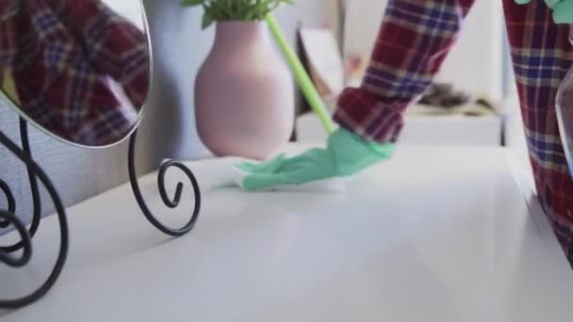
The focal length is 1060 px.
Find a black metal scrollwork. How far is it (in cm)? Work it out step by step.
Pixel: (164, 192)
Opposite edges: (129, 140), (190, 230)
Size in pixels = sqrt((190 - 129)^2 + (230 - 140)^2) = 109 px
Physical size: about 12.3 cm
Distance from the camera = focal length * physical size / size in pixels = 1060 * 12.3 / 109 = 119.6 cm
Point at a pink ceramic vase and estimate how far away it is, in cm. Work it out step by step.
Pixel: (244, 93)
Opposite edges: (241, 22), (248, 157)
Size in pixels = sqrt((248 - 241)^2 + (157 - 22)^2) = 135 px
Physical size: about 21.0 cm
Distance from the camera = focal length * physical size / size in pixels = 1060 * 21.0 / 135 = 164.9 cm
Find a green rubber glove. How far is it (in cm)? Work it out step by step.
Pixel: (317, 162)
Opposite edges: (243, 181), (394, 145)
Size in pixels = sqrt((394 - 243)^2 + (181 - 145)^2) = 155 px
Physical size: about 21.7 cm
Distance from the camera = focal length * physical size / size in pixels = 1060 * 21.7 / 155 = 148.4 cm
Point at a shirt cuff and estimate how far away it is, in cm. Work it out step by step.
Pixel: (369, 116)
Opposite edges: (338, 104), (401, 127)
Size in pixels = sqrt((401 - 338)^2 + (127 - 104)^2) = 67 px
Physical size: about 9.3 cm
Distance from the camera = focal length * physical size / size in pixels = 1060 * 9.3 / 67 = 147.1 cm
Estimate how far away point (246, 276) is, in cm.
108.2
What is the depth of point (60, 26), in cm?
108.2
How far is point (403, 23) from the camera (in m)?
1.44
